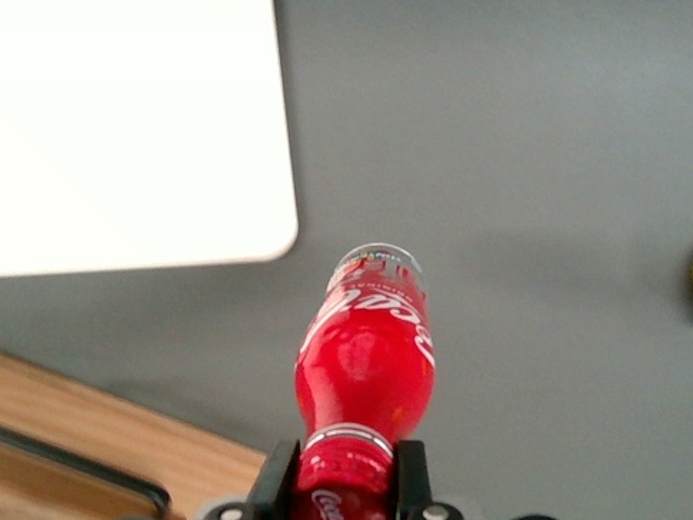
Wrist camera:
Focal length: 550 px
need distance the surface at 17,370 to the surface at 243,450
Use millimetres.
226 mm
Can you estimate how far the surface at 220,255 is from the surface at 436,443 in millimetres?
289 mm
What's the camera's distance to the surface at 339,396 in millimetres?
170 mm
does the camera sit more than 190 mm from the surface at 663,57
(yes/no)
yes
